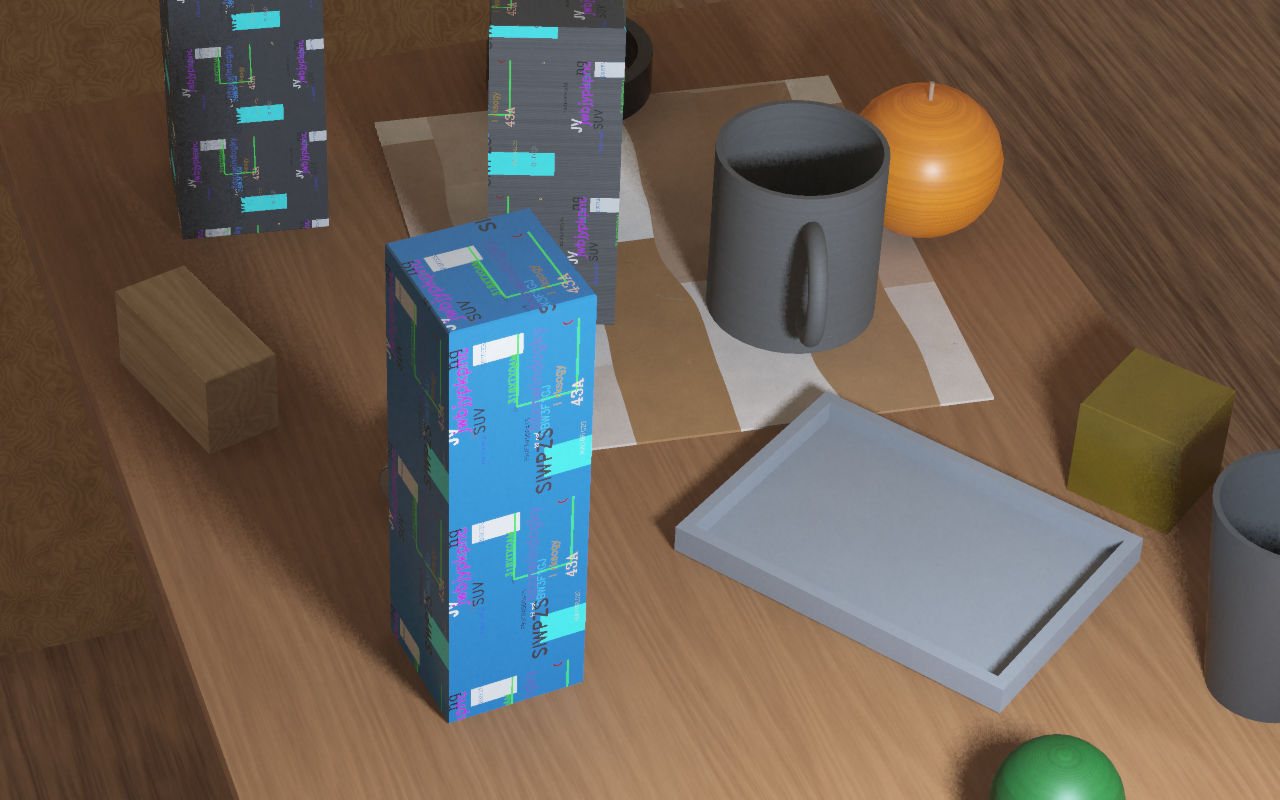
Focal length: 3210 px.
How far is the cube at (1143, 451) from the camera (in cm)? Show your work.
Physical span ≈ 7.5 cm
Endpoints: (1118, 512), (1180, 367)
Span in pixels = sqrt((1180 - 1118)^2 + (512 - 367)^2) = 158 px
Depth = focal length * physical span / span in pixels = 3210 * 7.5 / 158 = 152.4 cm
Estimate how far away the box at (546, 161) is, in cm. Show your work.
Physical span ≈ 6.4 cm
Endpoints: (488, 161), (620, 162)
Span in pixels = sqrt((620 - 488)^2 + (162 - 161)^2) = 132 px
Depth = focal length * physical span / span in pixels = 3210 * 6.4 / 132 = 155.6 cm
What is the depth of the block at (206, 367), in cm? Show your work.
Physical span ≈ 9.9 cm
Endpoints: (128, 286), (267, 430)
Span in pixels = sqrt((267 - 128)^2 + (430 - 286)^2) = 200 px
Depth = focal length * physical span / span in pixels = 3210 * 9.9 / 200 = 158.9 cm
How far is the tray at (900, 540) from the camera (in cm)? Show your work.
Physical span ≈ 17.9 cm
Endpoints: (746, 463), (1077, 628)
Span in pixels = sqrt((1077 - 746)^2 + (628 - 463)^2) = 370 px
Depth = focal length * physical span / span in pixels = 3210 * 17.9 / 370 = 155.3 cm
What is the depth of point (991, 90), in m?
3.068
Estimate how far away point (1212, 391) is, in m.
1.517
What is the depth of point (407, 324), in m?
1.312
